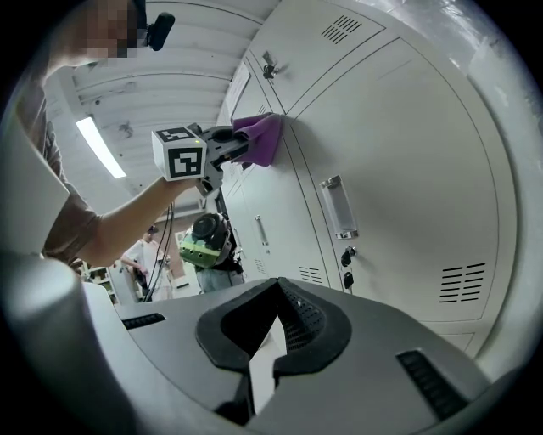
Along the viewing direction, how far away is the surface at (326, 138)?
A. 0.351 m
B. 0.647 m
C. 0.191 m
C
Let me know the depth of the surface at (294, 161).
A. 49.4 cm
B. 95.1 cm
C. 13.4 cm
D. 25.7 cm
D
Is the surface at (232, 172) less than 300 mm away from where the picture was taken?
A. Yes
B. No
B
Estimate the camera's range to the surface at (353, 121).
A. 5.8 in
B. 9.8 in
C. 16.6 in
A
